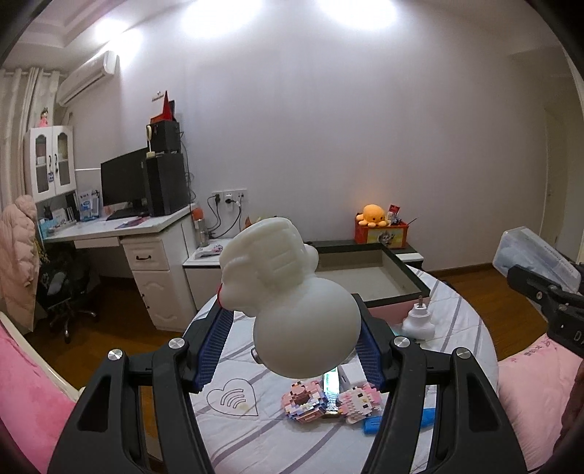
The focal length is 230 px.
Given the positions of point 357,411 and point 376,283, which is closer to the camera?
point 357,411

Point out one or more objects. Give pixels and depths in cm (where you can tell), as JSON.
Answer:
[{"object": "blue highlighter", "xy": [372, 425]}, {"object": "small white box", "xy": [350, 375], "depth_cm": 24.0}, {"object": "white plastic figurine", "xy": [288, 291], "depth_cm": 8.1}, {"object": "round table", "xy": [240, 430], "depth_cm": 18.7}]

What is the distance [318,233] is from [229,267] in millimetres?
1507

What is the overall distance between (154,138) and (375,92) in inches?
58.04

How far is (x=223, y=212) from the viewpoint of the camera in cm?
152.5

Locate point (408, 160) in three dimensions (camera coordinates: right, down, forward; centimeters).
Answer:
(87.6, -57.4, 137.3)

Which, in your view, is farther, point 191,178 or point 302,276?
point 191,178

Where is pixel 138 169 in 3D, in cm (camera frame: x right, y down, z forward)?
(-103.4, -49.3, 126.3)

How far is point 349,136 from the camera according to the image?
1345mm

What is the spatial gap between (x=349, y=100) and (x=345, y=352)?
1579 mm

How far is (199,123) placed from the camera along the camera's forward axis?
1326 mm

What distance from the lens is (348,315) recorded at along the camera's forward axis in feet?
0.26

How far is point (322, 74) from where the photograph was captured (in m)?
1.20

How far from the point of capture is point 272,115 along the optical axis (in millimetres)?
1311

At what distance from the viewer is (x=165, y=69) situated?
1.16 metres

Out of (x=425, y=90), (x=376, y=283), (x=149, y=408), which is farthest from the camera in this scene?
(x=425, y=90)

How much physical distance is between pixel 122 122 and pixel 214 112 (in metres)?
0.87

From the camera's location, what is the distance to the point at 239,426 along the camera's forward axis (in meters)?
0.19
